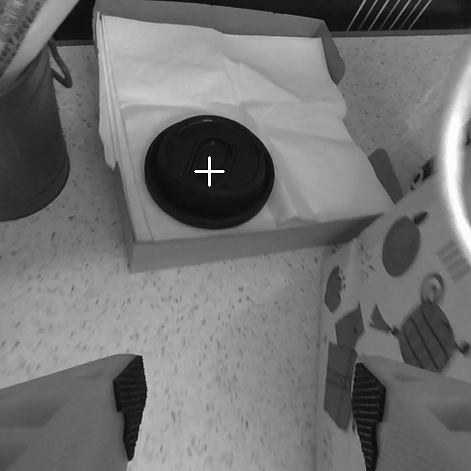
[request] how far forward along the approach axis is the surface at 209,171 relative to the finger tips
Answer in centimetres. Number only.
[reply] 17.6
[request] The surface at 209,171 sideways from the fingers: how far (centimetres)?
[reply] 2.6 left
